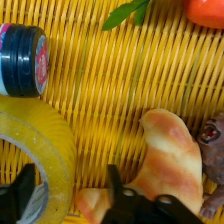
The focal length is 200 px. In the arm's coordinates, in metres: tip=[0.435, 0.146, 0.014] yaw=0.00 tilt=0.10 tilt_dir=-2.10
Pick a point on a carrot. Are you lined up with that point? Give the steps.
Carrot: at (220, 3)
Going straight down, the gripper lands at: (71, 174)
Gap right in the picture ≈ 0.093 m
Gap up in the picture ≈ 0.124 m
Picture right, in the arm's axes = (cos(yaw), sin(yaw)) = (cos(0.00), sin(0.00)) = (1.000, 0.000)
Picture up, in the arm's axes = (-sin(yaw), cos(yaw)) = (0.000, 1.000)
Move = gap right * picture right + gap up * picture up = 0.093 * (1.000, 0.000) + 0.124 * (0.000, 1.000) = (0.093, 0.124) m
Goal = tip + move = (0.435, 0.146) + (0.093, 0.124) = (0.528, 0.270) m
Length of the move = sqrt(0.093^2 + 0.124^2) = 0.155 m
Lined up (within 0.02 m)? 0.155 >= 0.02, so no
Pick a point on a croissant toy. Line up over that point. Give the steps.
Croissant toy: at (171, 158)
Going straight down, the gripper lands at: (71, 174)
Gap right in the picture ≈ 0.074 m
Gap up in the picture ≈ 0.022 m
Picture right, in the arm's axes = (cos(yaw), sin(yaw)) = (cos(0.00), sin(0.00)) = (1.000, 0.000)
Picture up, in the arm's axes = (-sin(yaw), cos(yaw)) = (0.000, 1.000)
Move = gap right * picture right + gap up * picture up = 0.074 * (1.000, 0.000) + 0.022 * (0.000, 1.000) = (0.074, 0.022) m
Goal = tip + move = (0.435, 0.146) + (0.074, 0.022) = (0.509, 0.168) m
Length of the move = sqrt(0.074^2 + 0.022^2) = 0.077 m
Lined up before the move (within 0.02 m)? 0.077 >= 0.02, so no
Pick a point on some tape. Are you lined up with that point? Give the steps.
Tape: at (43, 132)
Going straight down, the gripper lands at: (71, 174)
Gap right in the picture ≈ -0.013 m
Gap up in the picture ≈ 0.048 m
Picture right, in the arm's axes = (cos(yaw), sin(yaw)) = (cos(0.00), sin(0.00)) = (1.000, 0.000)
Picture up, in the arm's axes = (-sin(yaw), cos(yaw)) = (0.000, 1.000)
Move = gap right * picture right + gap up * picture up = -0.013 * (1.000, 0.000) + 0.048 * (0.000, 1.000) = (-0.013, 0.048) m
Goal = tip + move = (0.435, 0.146) + (-0.013, 0.048) = (0.422, 0.194) m
Length of the move = sqrt((-0.013)^2 + 0.048^2) = 0.050 m
Lined up (within 0.02 m)? 0.050 >= 0.02, so no
